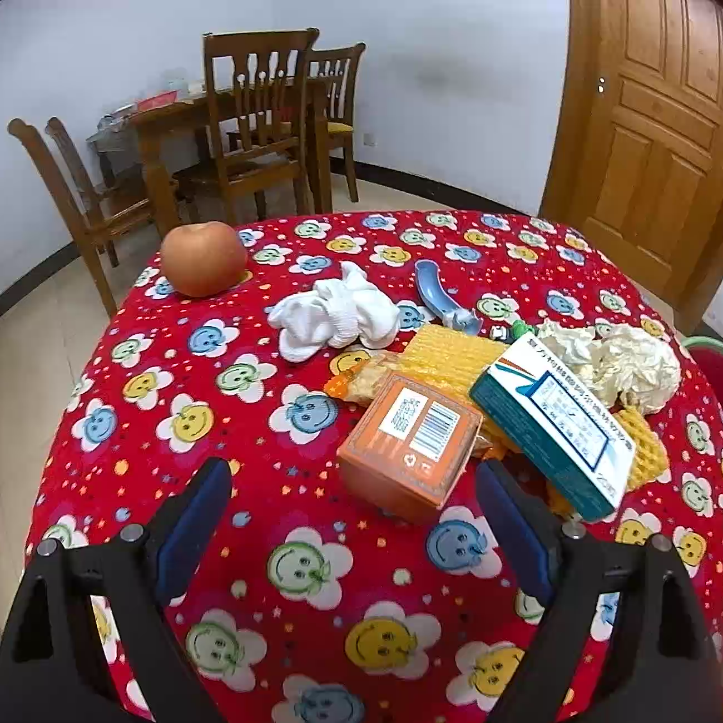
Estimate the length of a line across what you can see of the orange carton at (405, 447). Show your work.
Actual size ~ 4.3 cm
Endpoints: (358, 423), (460, 475)
Size in the image = sqrt((460 - 358)**2 + (475 - 423)**2) = 114 px
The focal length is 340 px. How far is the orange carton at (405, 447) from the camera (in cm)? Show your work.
Distance = focal length * actual size / size in the image = 340 * 4.3 / 114 = 12.8 cm
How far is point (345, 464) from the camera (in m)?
0.13
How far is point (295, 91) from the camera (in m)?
0.88
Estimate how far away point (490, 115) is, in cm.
122.4
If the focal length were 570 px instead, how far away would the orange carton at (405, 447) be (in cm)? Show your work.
Distance = focal length * actual size / size in the image = 570 * 4.3 / 114 = 21.5 cm
